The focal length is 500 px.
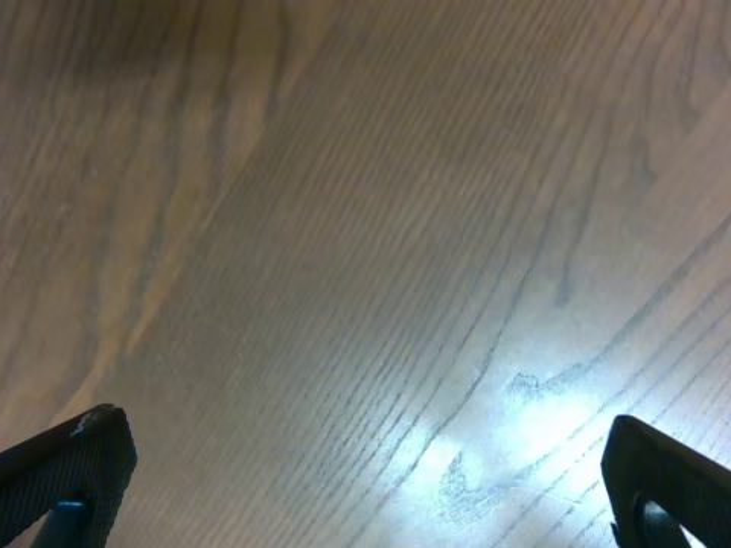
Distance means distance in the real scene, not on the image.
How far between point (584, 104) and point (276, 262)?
0.172m

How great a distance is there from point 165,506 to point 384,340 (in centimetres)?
15.3

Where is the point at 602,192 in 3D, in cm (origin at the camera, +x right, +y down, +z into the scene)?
(12.0, -4.1, 25.1)

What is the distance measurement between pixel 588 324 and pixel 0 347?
30.8 centimetres

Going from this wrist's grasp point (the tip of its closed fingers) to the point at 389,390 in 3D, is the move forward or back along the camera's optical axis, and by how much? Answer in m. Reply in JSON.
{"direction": "forward", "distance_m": 0.169}

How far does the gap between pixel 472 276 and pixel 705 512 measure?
0.624 ft

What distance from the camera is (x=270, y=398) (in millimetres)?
262

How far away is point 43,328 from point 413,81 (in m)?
0.225

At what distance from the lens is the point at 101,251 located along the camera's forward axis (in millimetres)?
246

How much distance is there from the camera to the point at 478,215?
0.250 m

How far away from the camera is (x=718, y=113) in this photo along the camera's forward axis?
24.6 cm

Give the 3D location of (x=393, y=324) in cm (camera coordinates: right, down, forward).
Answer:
(1.5, 2.7, 25.8)

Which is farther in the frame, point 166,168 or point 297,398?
point 297,398

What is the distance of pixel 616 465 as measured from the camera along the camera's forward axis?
9.2 cm

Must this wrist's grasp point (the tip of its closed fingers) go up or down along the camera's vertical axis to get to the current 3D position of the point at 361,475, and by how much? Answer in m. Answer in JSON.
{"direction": "down", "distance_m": 0.076}

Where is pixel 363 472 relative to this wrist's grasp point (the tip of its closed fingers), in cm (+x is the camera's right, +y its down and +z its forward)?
(0.0, 7.4, 17.6)

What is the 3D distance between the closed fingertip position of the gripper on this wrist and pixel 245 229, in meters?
0.173

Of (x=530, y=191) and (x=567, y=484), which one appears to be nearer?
(x=530, y=191)

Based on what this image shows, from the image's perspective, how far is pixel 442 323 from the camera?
25.9 centimetres

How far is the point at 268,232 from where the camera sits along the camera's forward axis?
0.813 feet

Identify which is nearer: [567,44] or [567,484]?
[567,44]

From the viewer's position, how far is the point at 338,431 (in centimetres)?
26.6

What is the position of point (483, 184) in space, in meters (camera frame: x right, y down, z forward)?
(0.059, -0.045, 0.248)

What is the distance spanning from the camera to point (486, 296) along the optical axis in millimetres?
257
